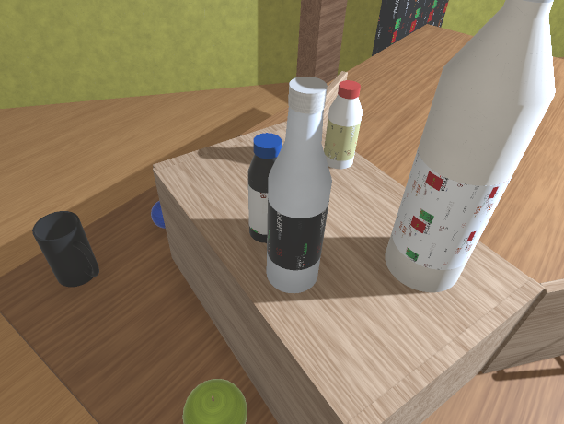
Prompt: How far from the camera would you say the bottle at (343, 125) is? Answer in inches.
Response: 22.8

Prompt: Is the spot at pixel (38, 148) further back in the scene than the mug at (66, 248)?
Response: Yes.

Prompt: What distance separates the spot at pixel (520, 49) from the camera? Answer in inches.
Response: 11.7

